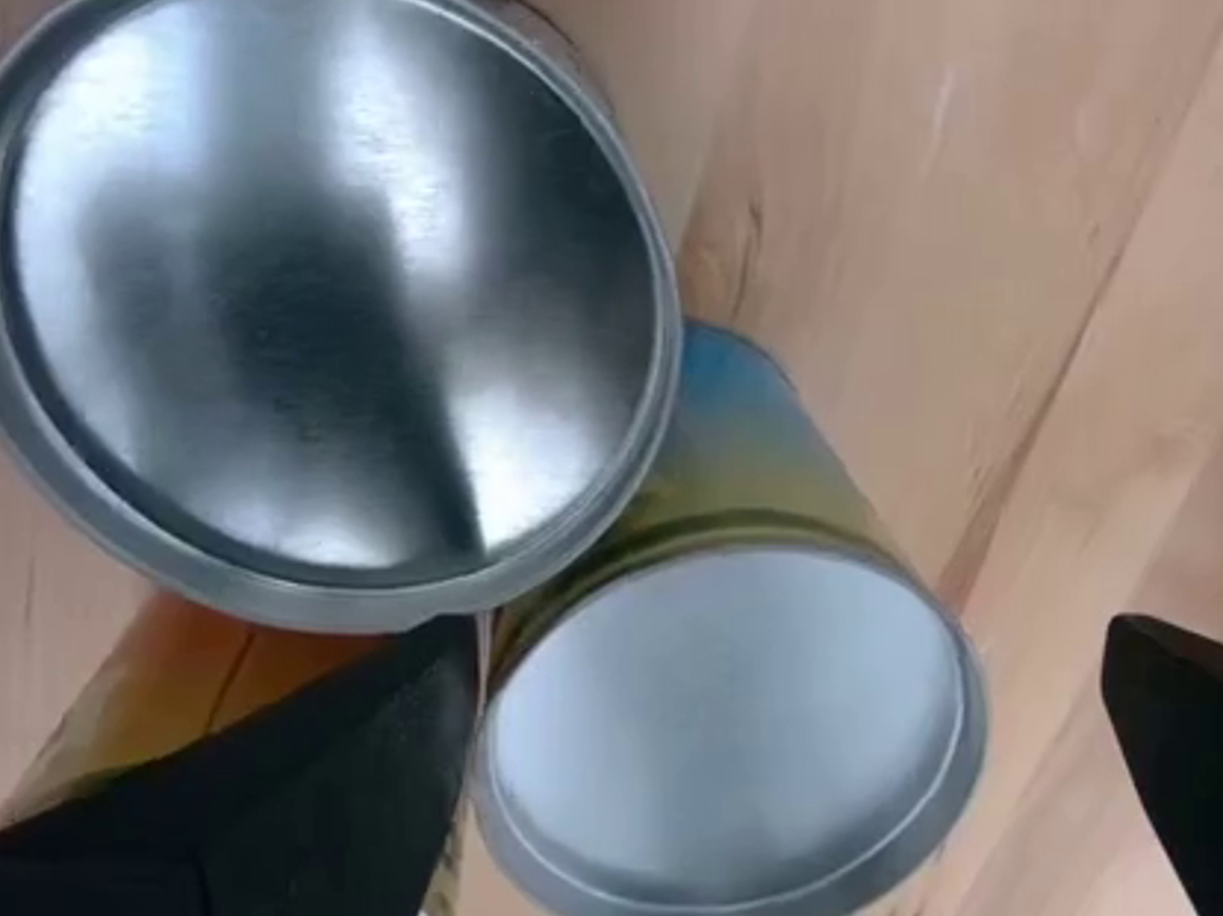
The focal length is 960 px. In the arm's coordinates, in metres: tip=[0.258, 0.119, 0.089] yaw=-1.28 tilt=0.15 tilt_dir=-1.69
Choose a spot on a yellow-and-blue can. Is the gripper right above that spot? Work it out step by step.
Yellow-and-blue can: pixel (723, 731)
Going straight down, the gripper lands at: (806, 647)
Gap right in the picture ≈ -0.009 m
Gap up in the picture ≈ -0.009 m
Picture right, in the arm's axes = (cos(yaw), sin(yaw)) = (cos(-1.28), sin(-1.28)) = (0.287, -0.958)
Picture up, in the arm's axes = (-sin(yaw), cos(yaw)) = (0.958, 0.287)
Move = gap right * picture right + gap up * picture up = -0.009 * (0.287, -0.958) + (-0.009) * (0.958, 0.287) = (-0.011, 0.006) m
Target = tip + move = (0.258, 0.119) + (-0.011, 0.006) = (0.247, 0.125) m
Length of the move = sqrt((-0.011)^2 + 0.006^2) = 0.013 m
Lined up (within 0.02 m)? 0.013 < 0.02, so yes
